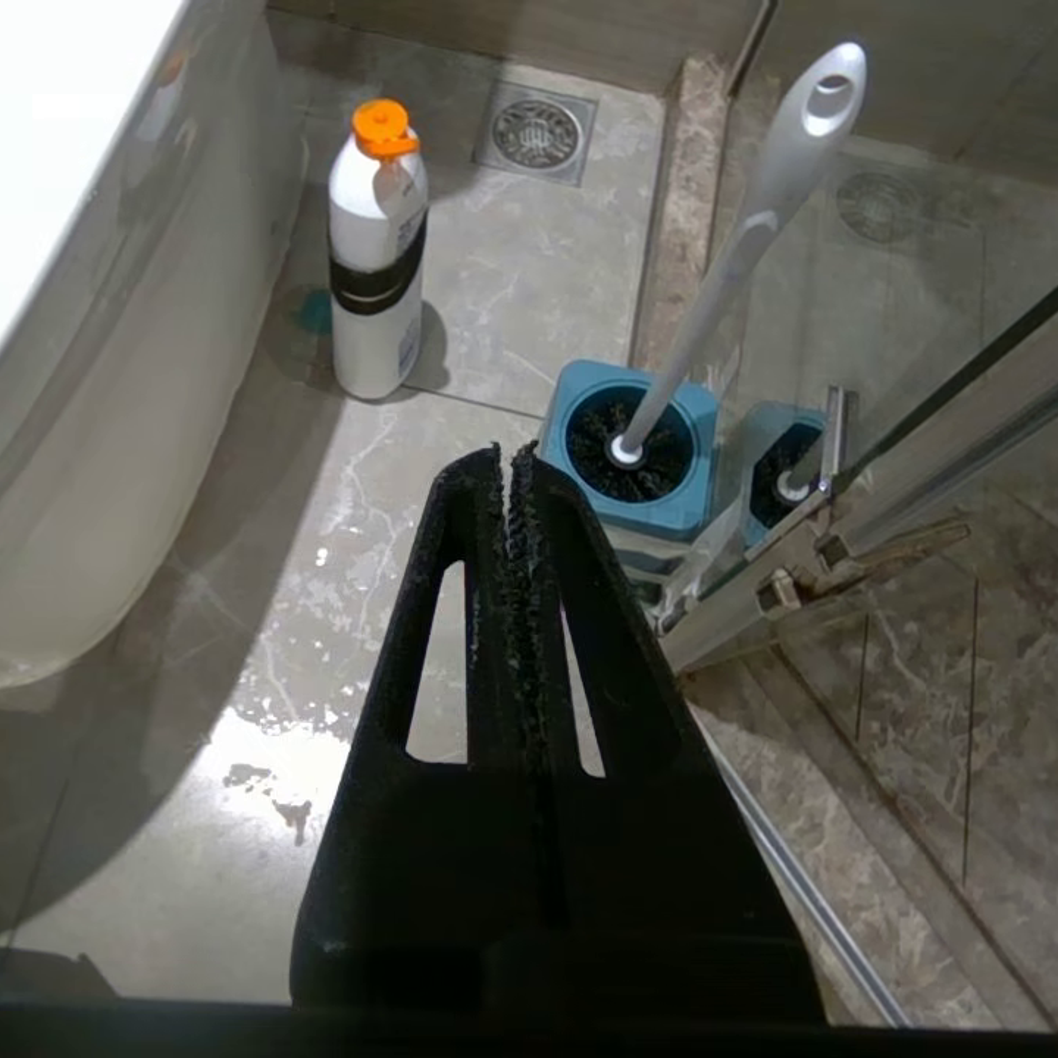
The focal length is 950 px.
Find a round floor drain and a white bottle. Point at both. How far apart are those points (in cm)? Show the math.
Round floor drain: at (535, 127), depth: about 82.8 cm
White bottle: at (379, 178), depth: about 51.4 cm
Difference across the image: about 20.8 cm
Depth difference = 82.8 - 51.4 = 31.4 cm
Straight-line distance = sqrt(difference across the image^2 + depth difference^2) = sqrt(20.8^2 + 31.4^2) = 37.7 cm
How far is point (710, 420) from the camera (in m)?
0.549
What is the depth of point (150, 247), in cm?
42.2
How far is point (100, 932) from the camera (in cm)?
59.5
